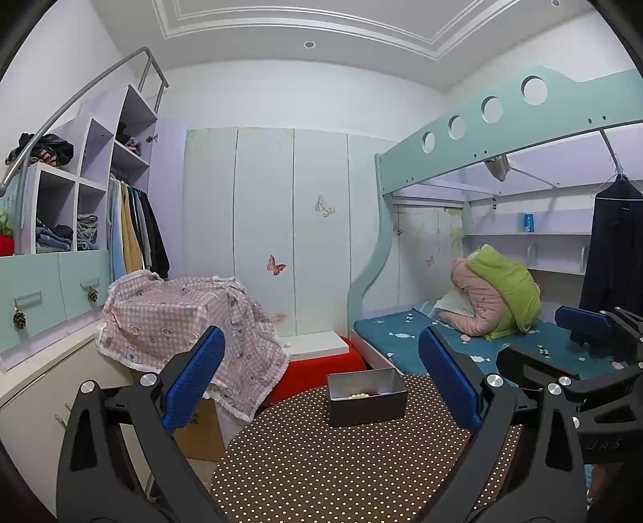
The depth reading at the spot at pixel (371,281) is 6 feet.
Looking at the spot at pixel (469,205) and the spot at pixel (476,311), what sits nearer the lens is the spot at pixel (476,311).
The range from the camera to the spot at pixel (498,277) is 4 feet.
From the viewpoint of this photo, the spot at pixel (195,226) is 5 feet away.
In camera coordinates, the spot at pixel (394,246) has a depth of 6 feet.
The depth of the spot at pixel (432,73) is 6 feet.
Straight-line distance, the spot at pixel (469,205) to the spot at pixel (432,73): 4 feet.
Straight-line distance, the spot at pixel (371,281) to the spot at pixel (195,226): 4 feet.
